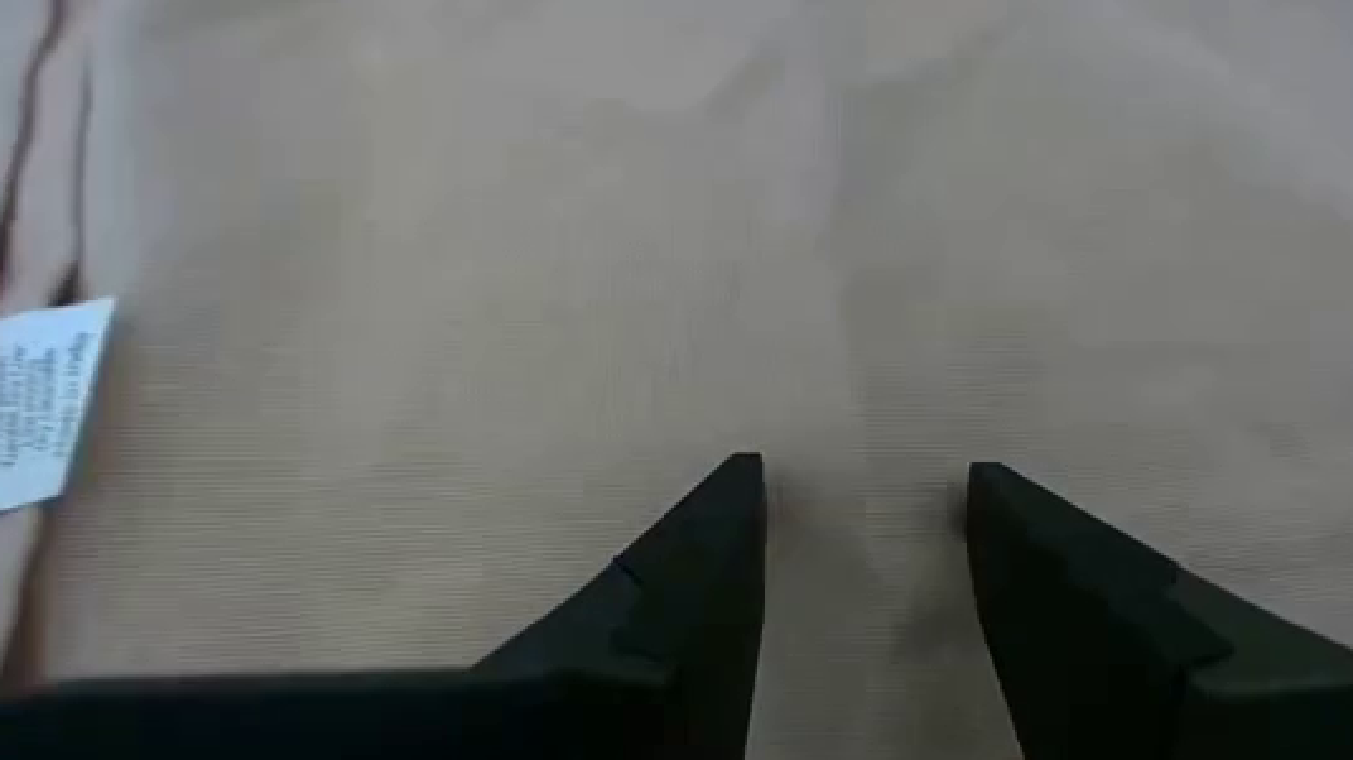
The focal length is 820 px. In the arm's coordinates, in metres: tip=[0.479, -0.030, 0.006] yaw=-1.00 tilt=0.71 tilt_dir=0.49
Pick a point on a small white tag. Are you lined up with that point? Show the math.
Small white tag: at (41, 347)
Spot straight below the gripper: (859, 501)
Offset right in the picture ≈ -0.116 m
Offset up in the picture ≈ 0.020 m
Picture right, in the arm's axes = (cos(yaw), sin(yaw)) = (cos(-1.00), sin(-1.00)) = (0.540, -0.841)
Picture up, in the arm's axes = (-sin(yaw), cos(yaw)) = (0.841, 0.540)
Move = offset right × picture right + offset up × picture up = -0.116 × (0.540, -0.841) + 0.020 × (0.841, 0.540) = (-0.046, 0.108) m
Target = tip + move = (0.479, -0.030) + (-0.046, 0.108) = (0.433, 0.078) m
Length of the move = √((-0.046)² + 0.108²) = 0.117 m
Lined up (within 0.02 m)? 0.117 ≥ 0.02, so no
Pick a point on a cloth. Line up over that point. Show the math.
Cloth: at (602, 188)
Spot straight below the gripper: (859, 501)
Offset right in the picture ≈ -0.039 m
Offset up in the picture ≈ 0.048 m
Picture right, in the arm's axes = (cos(yaw), sin(yaw)) = (cos(-1.00), sin(-1.00)) = (0.540, -0.841)
Picture up, in the arm's axes = (-sin(yaw), cos(yaw)) = (0.841, 0.540)
Move = offset right × picture right + offset up × picture up = -0.039 × (0.540, -0.841) + 0.048 × (0.841, 0.540) = (0.019, 0.059) m
Target = tip + move = (0.479, -0.030) + (0.019, 0.059) = (0.498, 0.029) m
Length of the move = √(0.019² + 0.059²) = 0.062 m
Lined up before moving (within 0.02 m)? 0.062 ≥ 0.02, so no
